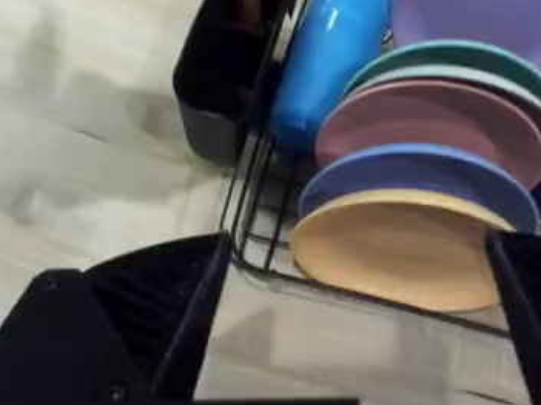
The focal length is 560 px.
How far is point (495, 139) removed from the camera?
16.10 inches

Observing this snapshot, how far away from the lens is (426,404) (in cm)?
45.8

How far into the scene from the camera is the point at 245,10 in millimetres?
440

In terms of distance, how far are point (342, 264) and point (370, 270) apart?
2.3cm

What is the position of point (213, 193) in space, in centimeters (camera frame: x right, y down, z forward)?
(-4.7, -0.8, 49.1)

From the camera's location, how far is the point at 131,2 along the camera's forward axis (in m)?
0.535

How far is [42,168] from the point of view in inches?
18.92

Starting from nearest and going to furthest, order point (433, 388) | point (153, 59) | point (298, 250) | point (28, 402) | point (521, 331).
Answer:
point (28, 402), point (521, 331), point (298, 250), point (433, 388), point (153, 59)

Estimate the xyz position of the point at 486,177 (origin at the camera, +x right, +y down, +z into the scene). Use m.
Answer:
(0.143, -0.016, 0.359)

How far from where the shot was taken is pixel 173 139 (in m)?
0.500

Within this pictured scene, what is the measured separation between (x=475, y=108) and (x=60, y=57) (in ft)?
1.153

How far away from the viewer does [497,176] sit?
344mm

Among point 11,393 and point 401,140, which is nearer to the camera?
point 11,393

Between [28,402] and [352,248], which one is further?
[352,248]

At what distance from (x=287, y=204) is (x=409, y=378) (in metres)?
0.179

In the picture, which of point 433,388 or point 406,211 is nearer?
point 406,211

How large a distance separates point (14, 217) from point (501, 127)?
376 millimetres

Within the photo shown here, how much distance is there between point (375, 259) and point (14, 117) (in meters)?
0.314

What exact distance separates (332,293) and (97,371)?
0.362 metres

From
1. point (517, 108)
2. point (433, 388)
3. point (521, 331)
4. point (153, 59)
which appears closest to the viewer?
point (521, 331)

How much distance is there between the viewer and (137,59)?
519 mm

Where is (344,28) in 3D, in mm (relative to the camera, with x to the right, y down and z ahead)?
(60, -140, 447)

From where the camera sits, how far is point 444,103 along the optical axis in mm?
394
